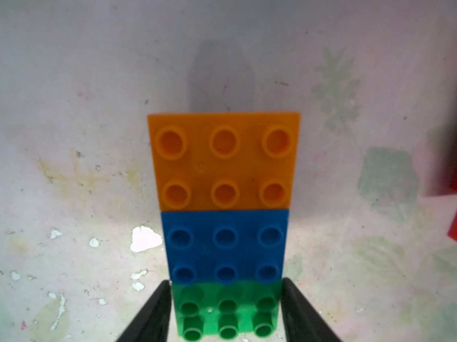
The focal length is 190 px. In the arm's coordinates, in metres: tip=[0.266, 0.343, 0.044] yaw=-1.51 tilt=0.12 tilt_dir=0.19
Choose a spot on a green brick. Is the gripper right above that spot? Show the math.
Green brick: at (227, 311)
Where the gripper would land: (222, 287)
Error right in the image ≈ 0.003 m
Error up in the image ≈ -0.005 m
Image right, in the arm's axes = (cos(yaw), sin(yaw)) = (cos(-1.51), sin(-1.51)) = (0.061, -0.998)
Image up, in the arm's axes = (-sin(yaw), cos(yaw)) = (0.998, 0.061)
Move = error right × image right + error up × image up = 0.003 × (0.061, -0.998) + (-0.005) × (0.998, 0.061) = (-0.005, -0.003) m
Target = tip + move = (0.266, 0.343) + (-0.005, -0.003) = (0.261, 0.340) m
Distance to move = √((-0.005)² + (-0.003)²) = 0.006 m
Lined up (within 0.02 m)? 0.006 < 0.02, so yes
